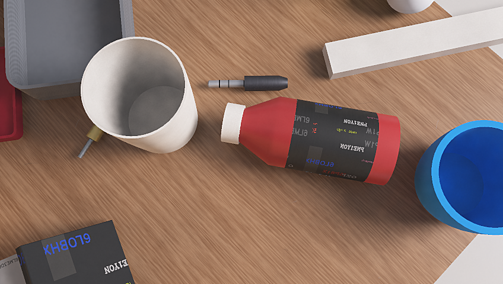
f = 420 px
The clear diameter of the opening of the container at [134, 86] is 2.5 inches.
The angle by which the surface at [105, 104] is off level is 87 degrees.
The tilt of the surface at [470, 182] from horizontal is 0 degrees.
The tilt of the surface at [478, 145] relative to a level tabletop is 78 degrees.
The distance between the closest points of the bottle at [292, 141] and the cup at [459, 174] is 0.8 inches.
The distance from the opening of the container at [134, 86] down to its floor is 3.2 inches.
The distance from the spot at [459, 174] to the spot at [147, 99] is 10.2 inches.
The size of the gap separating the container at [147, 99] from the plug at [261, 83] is 0.6 inches.
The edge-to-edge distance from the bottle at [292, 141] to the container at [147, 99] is 0.9 inches.
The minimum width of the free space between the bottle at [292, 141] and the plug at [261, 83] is 0.7 inches.
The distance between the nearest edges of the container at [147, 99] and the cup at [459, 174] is 6.5 inches.
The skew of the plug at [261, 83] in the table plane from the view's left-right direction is 1 degree.
